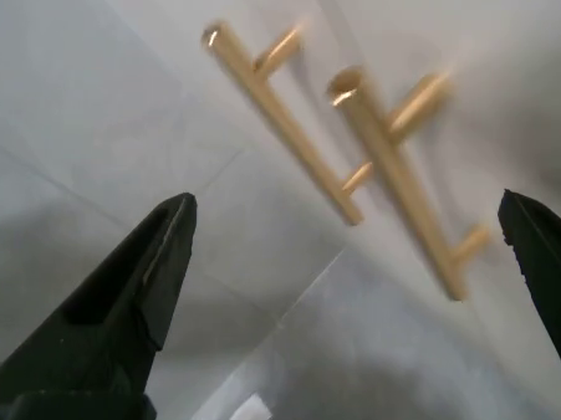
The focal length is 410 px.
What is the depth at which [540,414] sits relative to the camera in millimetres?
576

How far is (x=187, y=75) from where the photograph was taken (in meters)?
0.603

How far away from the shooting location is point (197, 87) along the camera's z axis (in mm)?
615

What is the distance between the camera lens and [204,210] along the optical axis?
727 mm

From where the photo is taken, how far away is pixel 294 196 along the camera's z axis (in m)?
0.795
